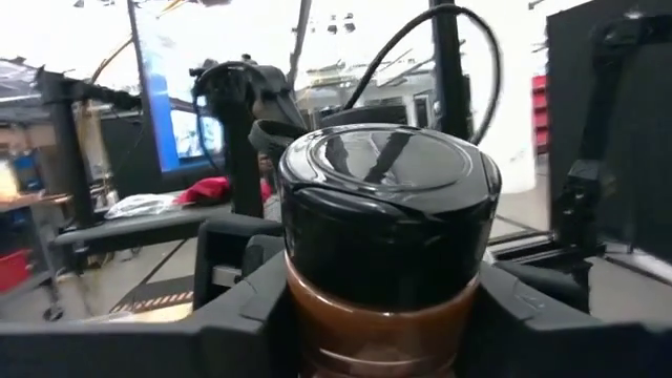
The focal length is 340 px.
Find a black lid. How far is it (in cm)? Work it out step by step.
Pixel: (391, 185)
Edges: (282, 200), (489, 233)
Apparent size = √((489 - 282)² + (233 - 200)²) = 210 px
Real size ≈ 4.3 cm
Distance = focal length × real size / apparent size = 340 × 4.3 / 210 = 7.0 cm
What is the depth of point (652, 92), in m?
1.90
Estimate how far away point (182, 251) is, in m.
3.68
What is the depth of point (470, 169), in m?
0.08
